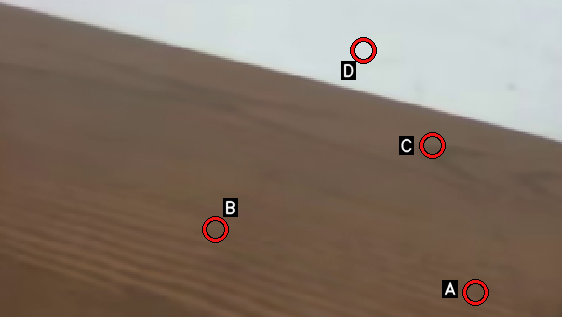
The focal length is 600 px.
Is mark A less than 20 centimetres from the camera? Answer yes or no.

no

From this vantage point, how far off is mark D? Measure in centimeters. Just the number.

58.8

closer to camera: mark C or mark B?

mark B

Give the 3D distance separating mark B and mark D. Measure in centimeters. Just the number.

27.6

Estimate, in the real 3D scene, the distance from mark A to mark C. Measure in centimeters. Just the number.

19.3

